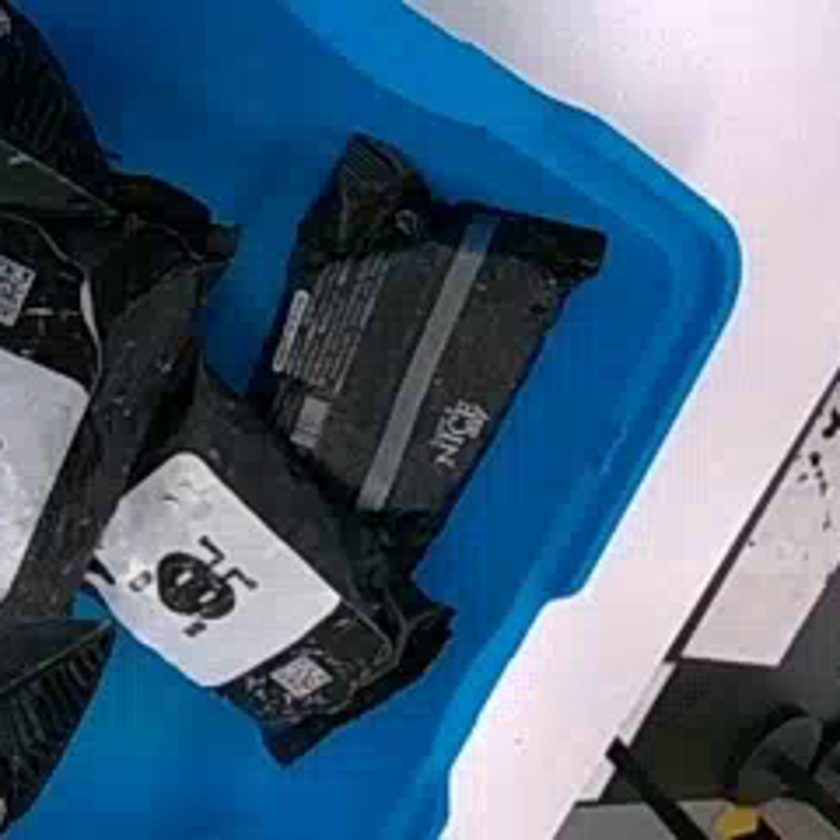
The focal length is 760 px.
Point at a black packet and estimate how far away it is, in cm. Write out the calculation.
Location: (246, 575)
Opposite edges: (169, 660), (327, 501)
Span in the image = √((327 − 169)² + (660 − 501)²) = 224 px
True span ≈ 6.7 cm
Depth = focal length × true span ÷ span in the image = 760 × 6.7 ÷ 224 = 22.7 cm
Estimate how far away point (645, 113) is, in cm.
26.8
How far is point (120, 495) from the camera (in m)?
0.20
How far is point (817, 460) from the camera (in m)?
1.70
